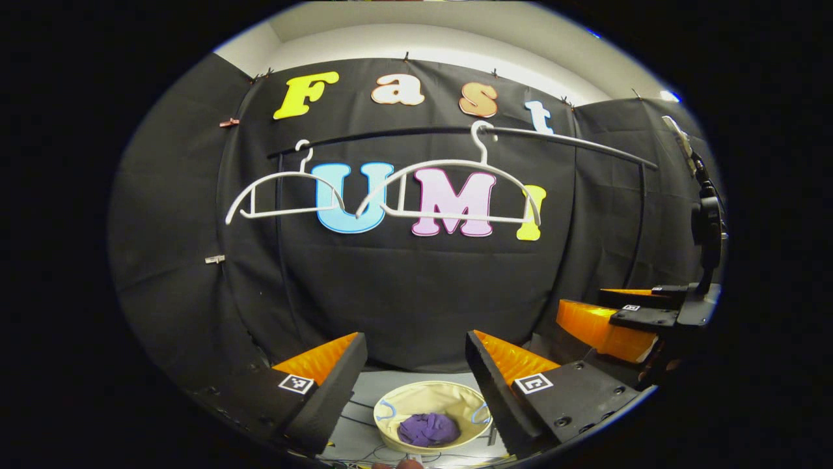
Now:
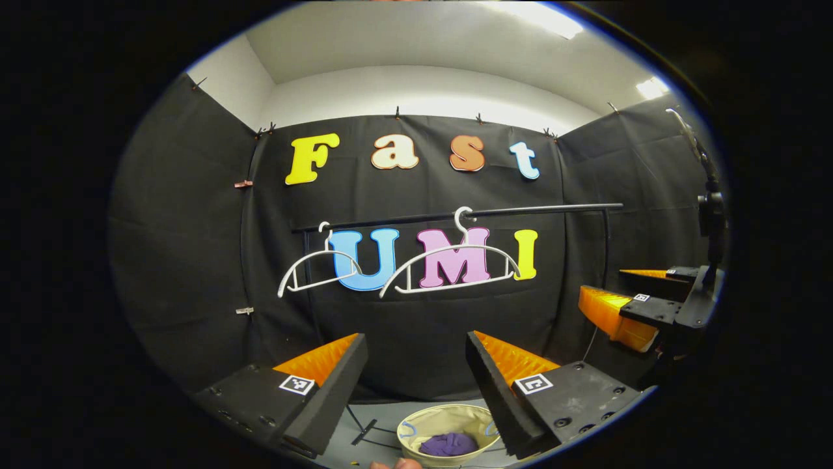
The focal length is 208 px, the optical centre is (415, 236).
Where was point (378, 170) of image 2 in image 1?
[378, 104]
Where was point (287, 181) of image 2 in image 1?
[276, 116]
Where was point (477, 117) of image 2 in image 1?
[493, 72]
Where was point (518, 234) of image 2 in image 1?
[526, 189]
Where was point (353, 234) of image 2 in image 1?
[341, 167]
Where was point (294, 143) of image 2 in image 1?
[289, 82]
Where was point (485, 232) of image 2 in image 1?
[492, 179]
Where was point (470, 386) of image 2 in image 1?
[457, 358]
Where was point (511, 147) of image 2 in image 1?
[527, 103]
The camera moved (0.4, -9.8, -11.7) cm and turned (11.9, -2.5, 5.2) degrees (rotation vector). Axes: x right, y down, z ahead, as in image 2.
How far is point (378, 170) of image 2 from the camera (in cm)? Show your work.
In image 1: (378, 104)
Lens distortion: too large to triangulate
Estimated depth ≈ 95.4 cm
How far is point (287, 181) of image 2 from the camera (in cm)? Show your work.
In image 1: (276, 116)
Lens distortion: too large to triangulate
Estimated depth ≈ 87.8 cm
